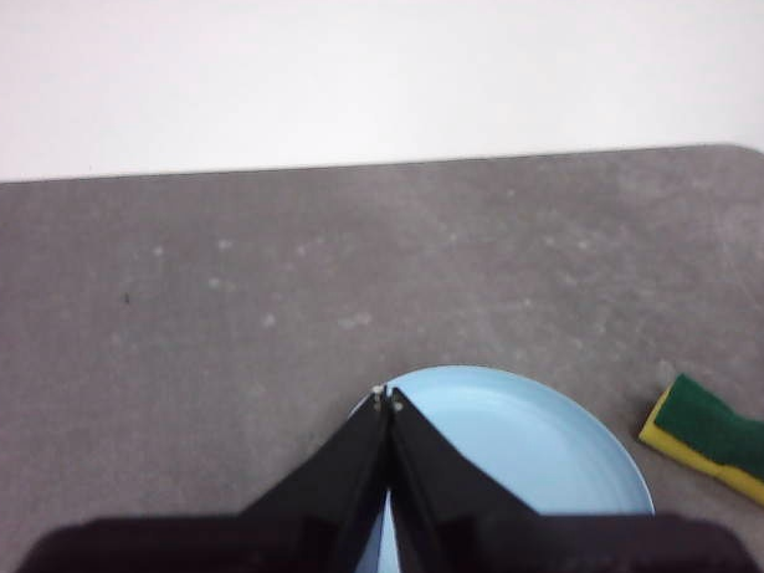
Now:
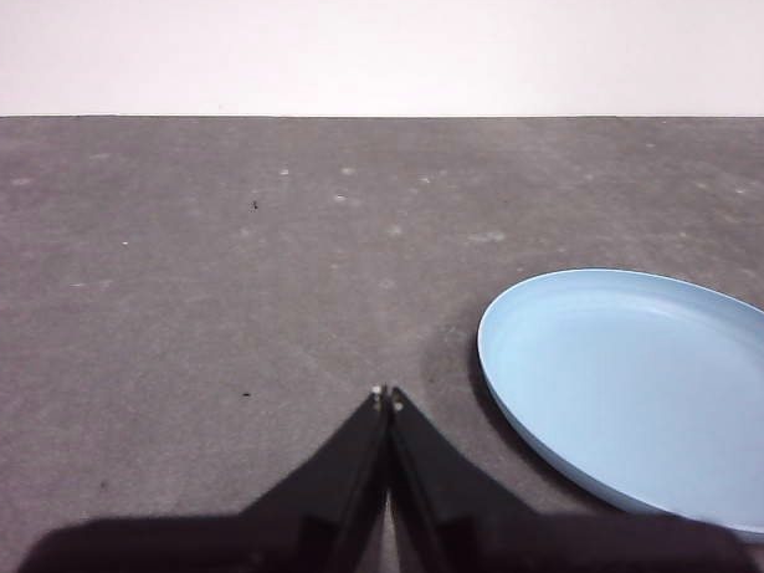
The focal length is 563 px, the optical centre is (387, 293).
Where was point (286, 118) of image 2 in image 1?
[162, 176]
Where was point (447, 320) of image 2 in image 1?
[312, 427]
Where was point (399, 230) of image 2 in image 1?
[272, 320]
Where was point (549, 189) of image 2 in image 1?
[416, 255]
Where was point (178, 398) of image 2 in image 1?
hidden
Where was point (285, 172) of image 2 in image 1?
[158, 251]
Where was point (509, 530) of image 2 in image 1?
on the gripper
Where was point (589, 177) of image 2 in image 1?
[453, 237]
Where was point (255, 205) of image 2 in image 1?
[127, 299]
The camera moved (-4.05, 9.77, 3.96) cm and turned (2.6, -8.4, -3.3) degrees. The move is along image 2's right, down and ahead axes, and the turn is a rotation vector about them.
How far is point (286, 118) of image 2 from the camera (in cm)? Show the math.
Match in image 1: (162, 176)
Lens distortion: small
Corrected for the turn = (162, 176) rotated by (-2.6, 8.4, 3.3) degrees = (260, 197)
Disparity in y = 197 - 118 = 79 px
Pixels from centre = 197 - 293 = -96 px
Depth = (focal length * move down - pixels from centre * move ahead) / disparity = (563 * 9.77 - (-96) * 3.96) / 79 = (5500.51 - (-380.16)) / 79 = 5880.67 / 79 = 74.4 cm
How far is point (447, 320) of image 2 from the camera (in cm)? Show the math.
Match in image 1: (312, 427)
Lens distortion: small
Corrected for the turn = (312, 427) rotated by (-2.6, 8.4, 3.3) degrees = (386, 451)
Disparity in y = 451 - 320 = 131 px
Pixels from centre = 451 - 293 = 158 px
Depth = (focal length * move down - pixels from centre * move ahead) / disparity = (563 * 9.77 - 158 * 3.96) / 131 = (5500.51 - 625.68) / 131 = 4874.83 / 131 = 37.2 cm
